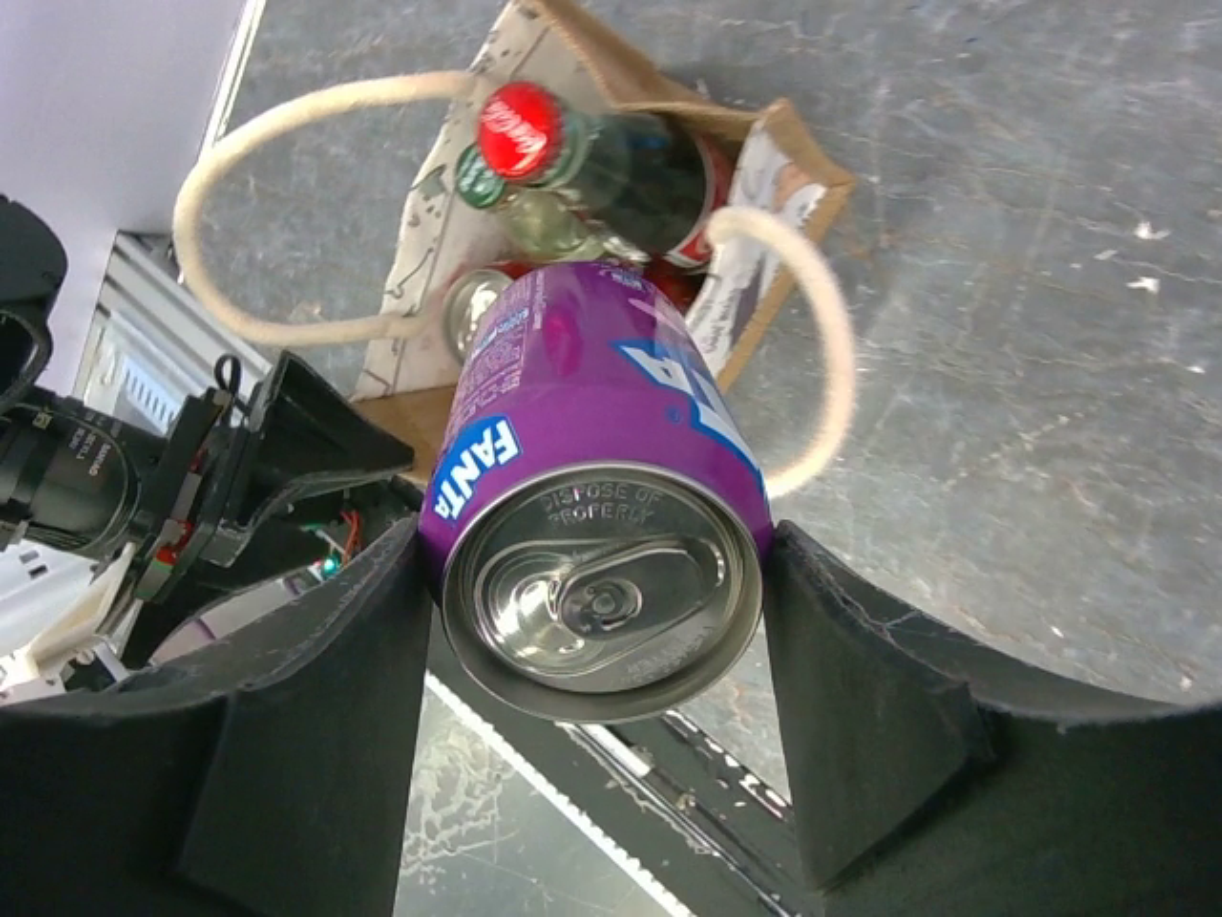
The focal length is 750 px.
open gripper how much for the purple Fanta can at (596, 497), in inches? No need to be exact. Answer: I'd estimate 2 in.
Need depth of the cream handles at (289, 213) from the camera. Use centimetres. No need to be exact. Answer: Around 57 cm.
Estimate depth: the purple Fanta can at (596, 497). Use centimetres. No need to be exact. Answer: I'd say 12 cm.
